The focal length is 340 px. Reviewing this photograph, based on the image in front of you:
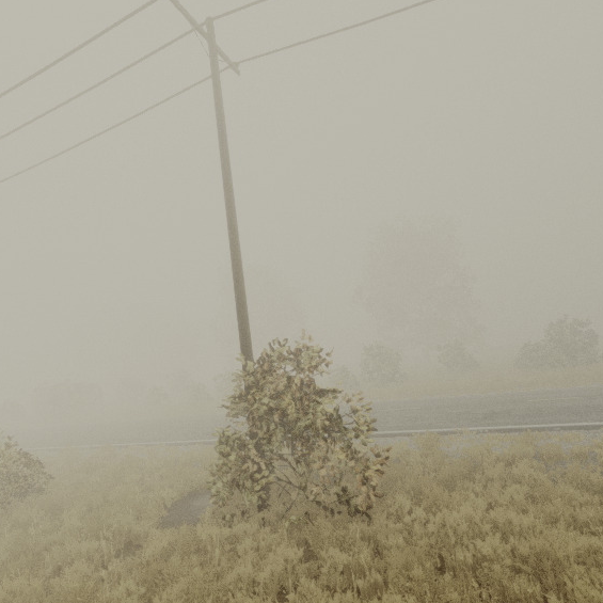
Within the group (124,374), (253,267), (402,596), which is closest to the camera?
(402,596)

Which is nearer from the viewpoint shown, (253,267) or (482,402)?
(482,402)

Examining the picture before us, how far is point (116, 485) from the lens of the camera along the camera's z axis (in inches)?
397

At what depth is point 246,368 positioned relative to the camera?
748 centimetres

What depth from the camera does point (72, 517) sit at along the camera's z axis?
725cm

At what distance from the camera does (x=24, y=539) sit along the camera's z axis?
21.9ft

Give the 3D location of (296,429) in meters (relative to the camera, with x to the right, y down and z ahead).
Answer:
(-0.12, 2.43, 6.61)

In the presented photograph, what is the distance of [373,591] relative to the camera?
16.2 feet

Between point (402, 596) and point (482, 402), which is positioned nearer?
point (402, 596)

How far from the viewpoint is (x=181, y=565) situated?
565 cm

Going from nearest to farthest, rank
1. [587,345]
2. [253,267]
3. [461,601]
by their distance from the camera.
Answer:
[461,601] < [587,345] < [253,267]

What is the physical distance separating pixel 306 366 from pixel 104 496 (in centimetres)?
710

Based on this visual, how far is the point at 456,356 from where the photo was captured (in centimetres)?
2961

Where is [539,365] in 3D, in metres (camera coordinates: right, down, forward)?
(17.16, 4.60, 25.44)

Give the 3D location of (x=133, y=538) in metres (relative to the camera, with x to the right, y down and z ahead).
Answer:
(-3.50, 4.92, 7.24)

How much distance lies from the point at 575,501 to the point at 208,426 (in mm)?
15187

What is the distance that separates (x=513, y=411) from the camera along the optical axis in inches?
507

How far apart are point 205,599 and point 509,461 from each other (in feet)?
23.3

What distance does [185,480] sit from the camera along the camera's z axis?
9833 mm

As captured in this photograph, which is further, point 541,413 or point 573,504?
point 541,413
